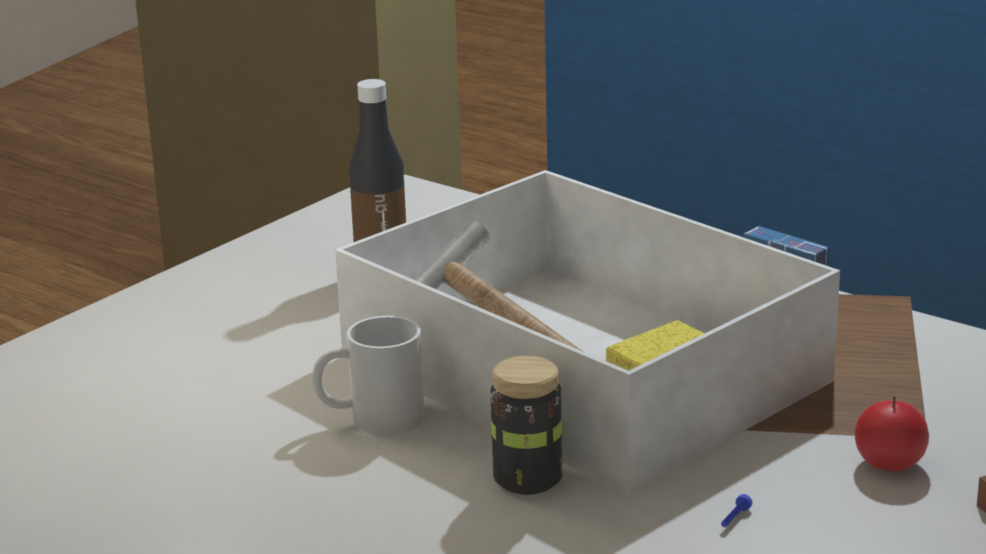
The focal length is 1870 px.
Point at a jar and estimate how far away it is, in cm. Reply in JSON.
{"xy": [526, 425], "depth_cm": 163.4}
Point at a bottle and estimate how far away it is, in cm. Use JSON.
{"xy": [375, 168], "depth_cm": 202.2}
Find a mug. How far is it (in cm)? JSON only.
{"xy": [380, 375], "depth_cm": 175.1}
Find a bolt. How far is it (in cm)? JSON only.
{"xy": [741, 505], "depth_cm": 162.5}
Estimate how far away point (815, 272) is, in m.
1.819
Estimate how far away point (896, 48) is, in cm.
230.4
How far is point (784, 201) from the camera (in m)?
2.486
